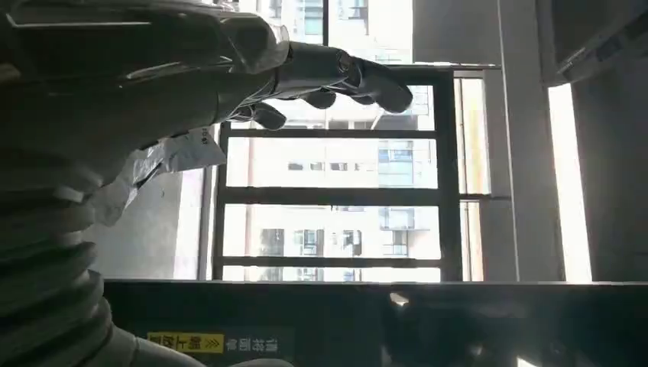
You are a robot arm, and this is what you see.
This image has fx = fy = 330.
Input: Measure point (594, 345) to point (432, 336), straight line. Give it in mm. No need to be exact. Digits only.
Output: 180
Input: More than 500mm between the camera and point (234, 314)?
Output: no
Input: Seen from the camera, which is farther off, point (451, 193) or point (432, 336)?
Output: point (451, 193)
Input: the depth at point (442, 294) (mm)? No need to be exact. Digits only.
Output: 403
